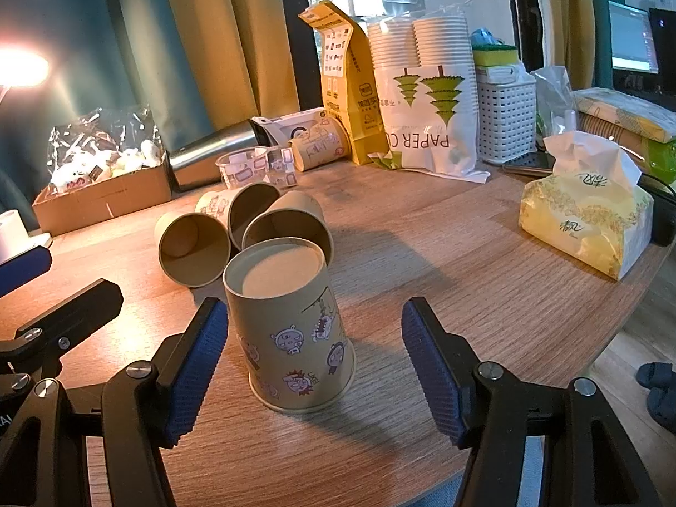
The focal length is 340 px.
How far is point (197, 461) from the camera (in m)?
0.148
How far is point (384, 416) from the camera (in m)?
0.163
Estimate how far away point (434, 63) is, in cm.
37.1
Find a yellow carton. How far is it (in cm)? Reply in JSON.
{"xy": [345, 62], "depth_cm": 45.7}
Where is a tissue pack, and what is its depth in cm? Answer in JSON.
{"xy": [602, 222], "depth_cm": 20.6}
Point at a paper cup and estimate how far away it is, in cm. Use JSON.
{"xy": [284, 308], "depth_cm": 15.0}
